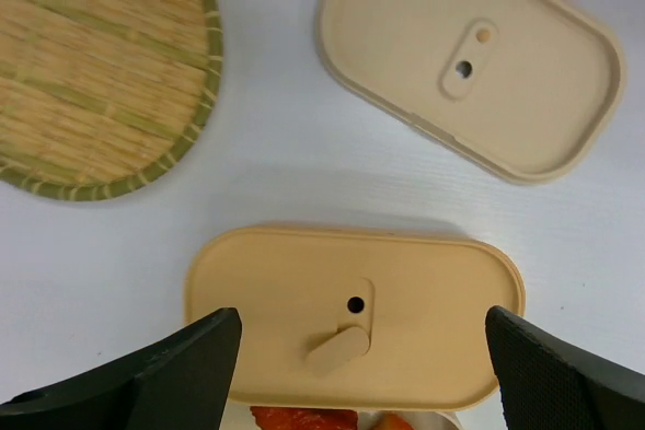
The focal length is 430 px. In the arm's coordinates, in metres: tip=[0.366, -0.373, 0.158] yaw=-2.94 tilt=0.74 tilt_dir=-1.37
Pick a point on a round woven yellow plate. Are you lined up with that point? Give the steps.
Round woven yellow plate: at (111, 81)
Where the gripper would land if it went straight down: (361, 275)
Error right in the image ~ -0.150 m
Error up in the image ~ 0.114 m
Image right, in the arm's axes = (cos(yaw), sin(yaw)) = (cos(-2.94), sin(-2.94)) = (-0.980, -0.200)
Image up, in the arm's axes = (-sin(yaw), cos(yaw)) = (0.200, -0.980)
Move = error right * image right + error up * image up = -0.150 * (-0.980, -0.200) + 0.114 * (0.200, -0.980) = (0.170, -0.082) m
Goal = tip + move = (0.366, -0.373) + (0.170, -0.082) = (0.536, -0.455) m
Distance to move = sqrt(0.170**2 + (-0.082)**2) = 0.189 m
Lined up (within 0.02 m)? 0.189 >= 0.02, so no
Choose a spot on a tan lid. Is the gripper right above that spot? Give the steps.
Tan lid: at (358, 320)
Where the gripper would land if it went straight down: (361, 275)
Error right in the image ~ -0.001 m
Error up in the image ~ -0.026 m
Image right, in the arm's axes = (cos(yaw), sin(yaw)) = (cos(-2.94), sin(-2.94)) = (-0.980, -0.200)
Image up, in the arm's axes = (-sin(yaw), cos(yaw)) = (0.200, -0.980)
Move = error right * image right + error up * image up = -0.001 * (-0.980, -0.200) + (-0.026) * (0.200, -0.980) = (-0.004, 0.026) m
Goal = tip + move = (0.366, -0.373) + (-0.004, 0.026) = (0.362, -0.347) m
Distance to move = sqrt((-0.004)**2 + 0.026**2) = 0.026 m
Lined up (within 0.02 m)? 0.026 >= 0.02, so no
